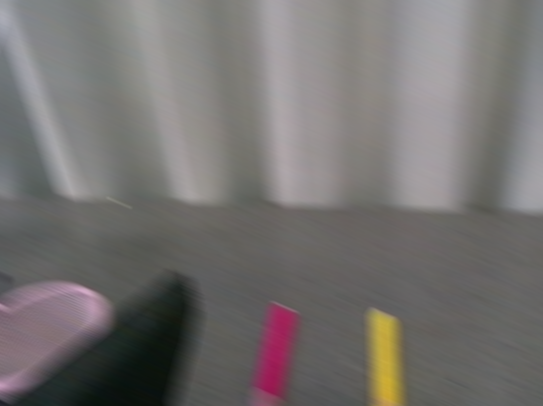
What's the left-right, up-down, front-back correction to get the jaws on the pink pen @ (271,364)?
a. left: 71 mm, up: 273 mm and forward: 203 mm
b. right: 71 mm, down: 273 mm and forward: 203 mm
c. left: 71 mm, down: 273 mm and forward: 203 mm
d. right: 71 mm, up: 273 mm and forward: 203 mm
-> c
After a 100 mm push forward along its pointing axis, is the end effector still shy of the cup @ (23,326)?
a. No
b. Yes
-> b
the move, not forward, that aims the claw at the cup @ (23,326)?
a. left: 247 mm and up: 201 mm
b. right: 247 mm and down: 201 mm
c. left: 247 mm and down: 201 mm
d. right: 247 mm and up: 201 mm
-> c
